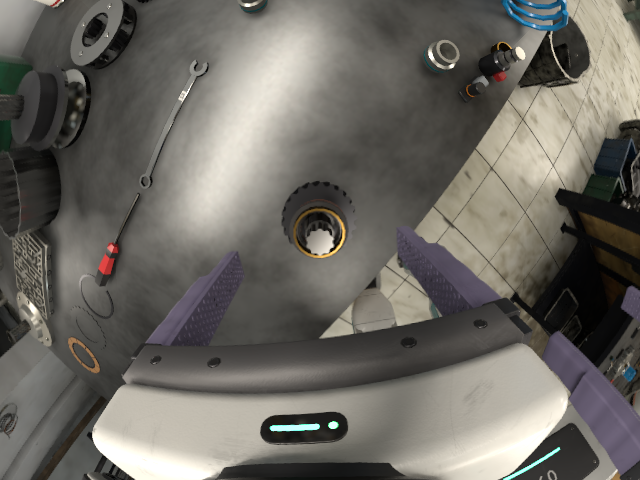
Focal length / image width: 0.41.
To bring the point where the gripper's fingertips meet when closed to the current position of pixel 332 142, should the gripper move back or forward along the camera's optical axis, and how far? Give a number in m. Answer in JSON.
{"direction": "forward", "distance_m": 0.089}

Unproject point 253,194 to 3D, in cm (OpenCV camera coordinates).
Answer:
(-8.3, -5.7, 31.6)

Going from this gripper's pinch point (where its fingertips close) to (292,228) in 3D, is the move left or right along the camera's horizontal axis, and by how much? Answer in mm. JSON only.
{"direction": "left", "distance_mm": 26}

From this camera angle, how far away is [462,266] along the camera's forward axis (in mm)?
122

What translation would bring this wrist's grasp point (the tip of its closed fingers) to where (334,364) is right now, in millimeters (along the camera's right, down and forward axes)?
(5, 23, -143)

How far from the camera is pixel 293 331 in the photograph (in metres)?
0.383

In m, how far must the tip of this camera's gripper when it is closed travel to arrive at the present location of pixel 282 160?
0.150

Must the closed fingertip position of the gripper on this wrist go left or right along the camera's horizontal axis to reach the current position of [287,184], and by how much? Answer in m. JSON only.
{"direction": "left", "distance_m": 0.038}

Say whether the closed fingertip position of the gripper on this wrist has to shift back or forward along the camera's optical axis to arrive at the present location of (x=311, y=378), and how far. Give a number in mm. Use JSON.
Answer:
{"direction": "back", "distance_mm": 147}

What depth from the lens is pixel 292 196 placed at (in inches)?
11.65

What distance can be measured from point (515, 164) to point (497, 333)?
1.608 meters

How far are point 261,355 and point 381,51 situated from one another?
341 millimetres

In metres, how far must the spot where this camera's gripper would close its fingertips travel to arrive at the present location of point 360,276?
0.162

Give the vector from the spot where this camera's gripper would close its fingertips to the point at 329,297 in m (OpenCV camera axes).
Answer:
(0.015, 0.071, 0.156)

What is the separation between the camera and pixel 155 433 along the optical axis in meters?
0.042

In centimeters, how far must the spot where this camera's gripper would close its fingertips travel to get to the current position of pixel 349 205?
11.1

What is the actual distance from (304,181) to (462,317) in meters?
0.267

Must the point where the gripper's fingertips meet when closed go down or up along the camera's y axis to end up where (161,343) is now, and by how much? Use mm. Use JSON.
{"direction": "down", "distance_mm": 36}

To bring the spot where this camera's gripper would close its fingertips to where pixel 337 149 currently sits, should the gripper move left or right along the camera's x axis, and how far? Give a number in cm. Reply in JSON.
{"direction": "right", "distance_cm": 2.3}

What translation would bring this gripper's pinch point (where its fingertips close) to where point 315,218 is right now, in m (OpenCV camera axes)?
(-0.003, -0.032, 0.052)
